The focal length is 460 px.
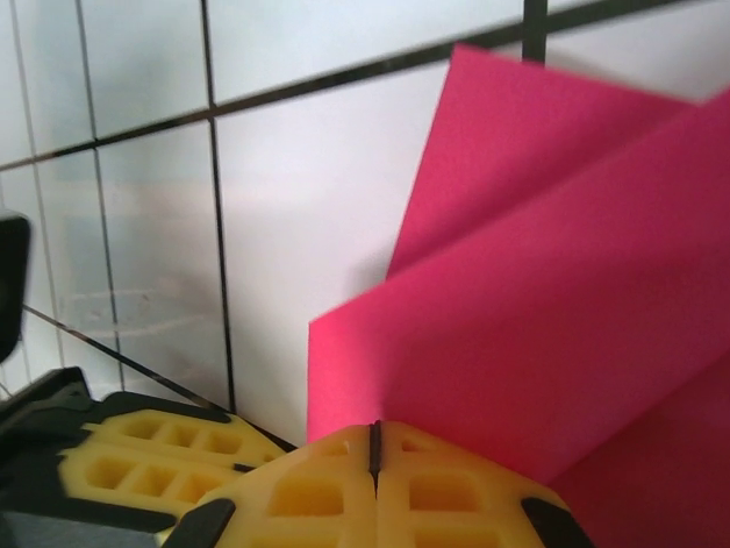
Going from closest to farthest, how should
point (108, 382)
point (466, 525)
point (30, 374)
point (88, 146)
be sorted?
point (466, 525) < point (88, 146) < point (108, 382) < point (30, 374)

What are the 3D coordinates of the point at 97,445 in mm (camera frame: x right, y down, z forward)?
(-72, 46, 121)

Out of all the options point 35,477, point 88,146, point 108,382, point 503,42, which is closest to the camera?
point 503,42

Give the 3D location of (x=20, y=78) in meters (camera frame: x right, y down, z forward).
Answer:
(-0.201, -0.114, 0.267)

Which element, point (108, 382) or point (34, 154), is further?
point (34, 154)

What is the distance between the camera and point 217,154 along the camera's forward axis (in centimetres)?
14.1

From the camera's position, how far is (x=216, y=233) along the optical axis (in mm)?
148

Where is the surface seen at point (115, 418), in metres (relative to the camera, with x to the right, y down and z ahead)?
(-0.073, 0.042, 0.134)

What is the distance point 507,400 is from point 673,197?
0.039 metres

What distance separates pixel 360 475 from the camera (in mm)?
69

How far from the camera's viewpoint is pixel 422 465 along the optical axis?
0.234 ft

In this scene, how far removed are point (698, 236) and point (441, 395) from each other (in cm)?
4.6

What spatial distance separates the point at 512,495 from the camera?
6.3 cm

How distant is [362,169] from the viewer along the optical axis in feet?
0.340

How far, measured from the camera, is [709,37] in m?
0.061

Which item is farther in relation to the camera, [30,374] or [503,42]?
[30,374]

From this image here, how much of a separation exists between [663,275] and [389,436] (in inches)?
1.98

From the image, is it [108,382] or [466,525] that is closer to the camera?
[466,525]

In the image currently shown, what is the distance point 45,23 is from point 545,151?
262mm

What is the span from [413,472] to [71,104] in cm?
23.8

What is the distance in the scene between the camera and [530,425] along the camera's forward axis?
0.074 m

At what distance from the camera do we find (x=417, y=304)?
0.082 m

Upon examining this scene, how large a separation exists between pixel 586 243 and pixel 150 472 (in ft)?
0.377
